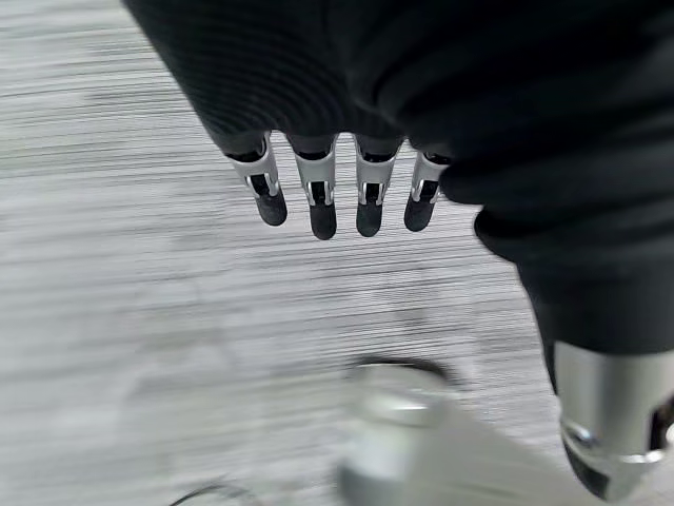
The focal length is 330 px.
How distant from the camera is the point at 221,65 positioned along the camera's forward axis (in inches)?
2.45

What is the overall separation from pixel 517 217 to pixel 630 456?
0.075 meters

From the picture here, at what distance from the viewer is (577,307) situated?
6.7 cm

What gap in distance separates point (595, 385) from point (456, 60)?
75 mm

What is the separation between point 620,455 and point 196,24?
0.442ft

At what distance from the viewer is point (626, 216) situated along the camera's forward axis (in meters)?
0.052

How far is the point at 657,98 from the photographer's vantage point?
0.042 metres

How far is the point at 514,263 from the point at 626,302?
0.020 m

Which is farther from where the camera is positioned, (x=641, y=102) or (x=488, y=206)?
(x=488, y=206)

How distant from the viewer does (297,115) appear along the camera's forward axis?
0.244 feet

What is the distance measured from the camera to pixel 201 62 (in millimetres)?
62

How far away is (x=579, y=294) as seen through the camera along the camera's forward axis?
65mm

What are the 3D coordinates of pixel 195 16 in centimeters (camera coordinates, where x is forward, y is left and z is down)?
(5.3, 2.4, -4.1)

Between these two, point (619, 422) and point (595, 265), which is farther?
point (619, 422)

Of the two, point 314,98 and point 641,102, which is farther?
point 314,98

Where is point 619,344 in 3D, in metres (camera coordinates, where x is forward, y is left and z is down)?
(0.067, -0.056, 0.015)

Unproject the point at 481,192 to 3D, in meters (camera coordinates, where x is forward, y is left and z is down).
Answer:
(0.060, -0.025, -0.015)

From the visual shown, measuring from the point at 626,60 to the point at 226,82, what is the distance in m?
0.065

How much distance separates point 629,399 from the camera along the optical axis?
74mm

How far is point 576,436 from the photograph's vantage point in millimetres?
89
